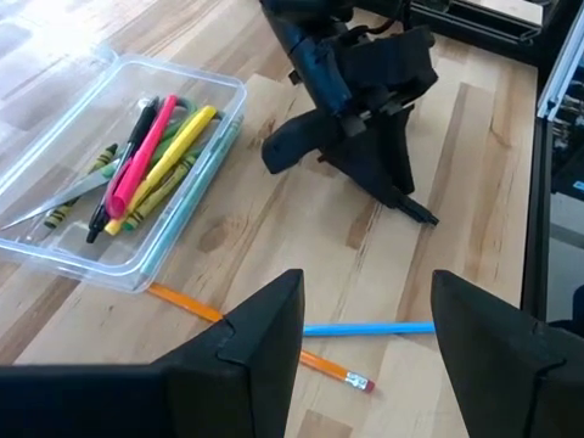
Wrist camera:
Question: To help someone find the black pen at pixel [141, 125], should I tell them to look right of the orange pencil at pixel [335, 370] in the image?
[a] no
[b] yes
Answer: [a]

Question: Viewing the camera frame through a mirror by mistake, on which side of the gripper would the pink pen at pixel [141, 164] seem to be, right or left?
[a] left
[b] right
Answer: [b]

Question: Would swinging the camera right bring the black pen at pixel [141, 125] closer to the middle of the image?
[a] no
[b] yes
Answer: [a]

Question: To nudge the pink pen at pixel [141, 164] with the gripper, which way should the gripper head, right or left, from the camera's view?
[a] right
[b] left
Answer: [b]

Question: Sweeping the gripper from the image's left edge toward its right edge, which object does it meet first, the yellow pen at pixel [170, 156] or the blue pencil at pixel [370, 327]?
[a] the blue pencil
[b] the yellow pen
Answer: [b]

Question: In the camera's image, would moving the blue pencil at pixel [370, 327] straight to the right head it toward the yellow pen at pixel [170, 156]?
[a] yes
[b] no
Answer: [b]

